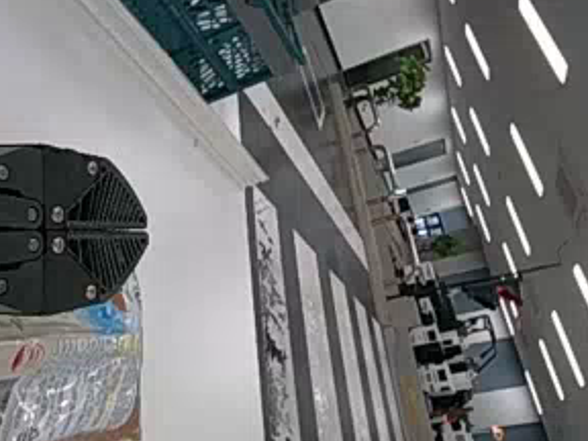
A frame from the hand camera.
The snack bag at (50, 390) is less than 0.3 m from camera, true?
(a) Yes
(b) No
a
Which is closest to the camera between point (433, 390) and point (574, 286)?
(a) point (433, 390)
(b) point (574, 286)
b
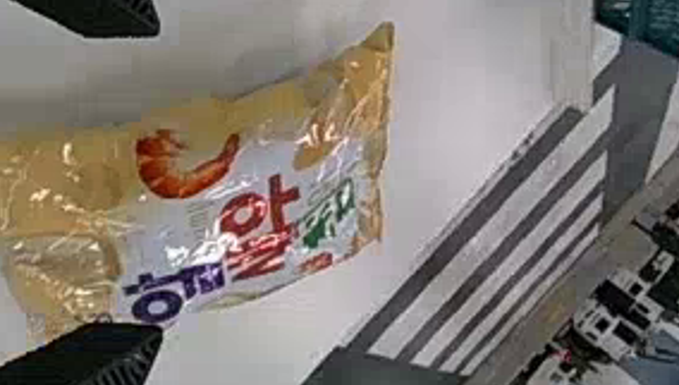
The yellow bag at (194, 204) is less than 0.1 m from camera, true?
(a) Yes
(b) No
b
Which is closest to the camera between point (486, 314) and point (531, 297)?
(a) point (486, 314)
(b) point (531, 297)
a
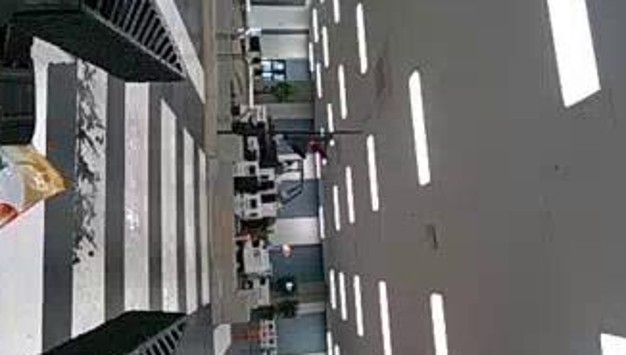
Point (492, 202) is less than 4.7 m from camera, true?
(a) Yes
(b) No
a
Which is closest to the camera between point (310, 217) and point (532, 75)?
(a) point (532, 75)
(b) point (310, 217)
a
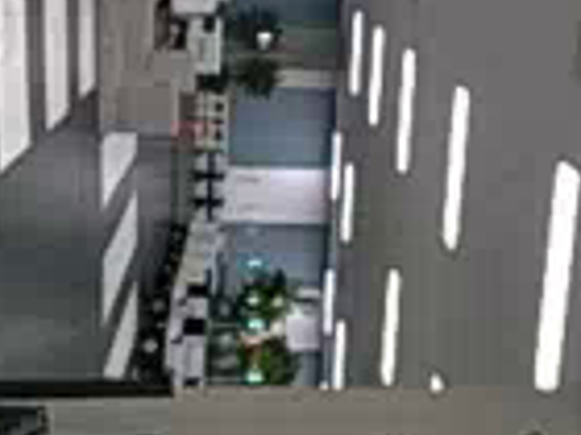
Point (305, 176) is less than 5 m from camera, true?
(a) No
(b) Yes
a
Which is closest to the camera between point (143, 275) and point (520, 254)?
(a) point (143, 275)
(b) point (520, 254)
b
